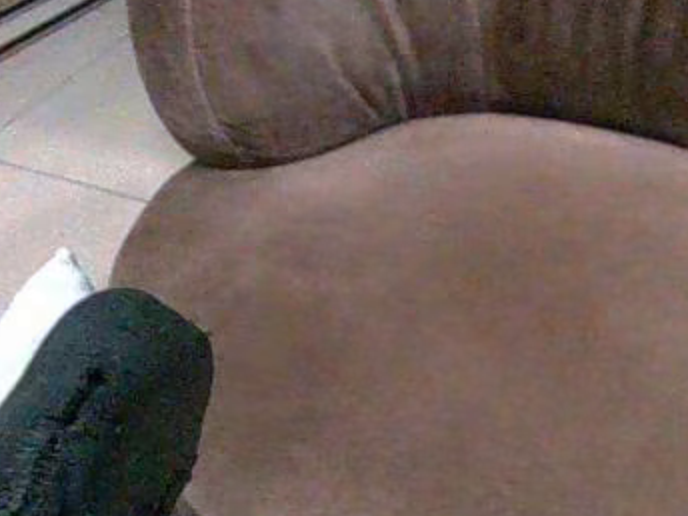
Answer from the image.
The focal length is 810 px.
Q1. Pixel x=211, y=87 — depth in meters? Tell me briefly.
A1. Depth: 0.713m.

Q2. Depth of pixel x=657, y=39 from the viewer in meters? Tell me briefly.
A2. 0.704m from the camera.

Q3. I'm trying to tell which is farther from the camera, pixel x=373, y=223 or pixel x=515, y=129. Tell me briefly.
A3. The farther one is pixel x=515, y=129.

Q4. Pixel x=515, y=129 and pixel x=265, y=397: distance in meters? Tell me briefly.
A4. Somewhere around 0.381m.

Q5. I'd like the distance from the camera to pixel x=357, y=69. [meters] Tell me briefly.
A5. 0.760m, roughly.

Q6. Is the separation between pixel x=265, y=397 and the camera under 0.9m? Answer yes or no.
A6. Yes.

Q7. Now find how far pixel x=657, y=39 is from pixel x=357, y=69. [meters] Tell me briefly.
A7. Just about 0.272m.

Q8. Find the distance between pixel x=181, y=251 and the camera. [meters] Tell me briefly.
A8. I'd say 0.690m.

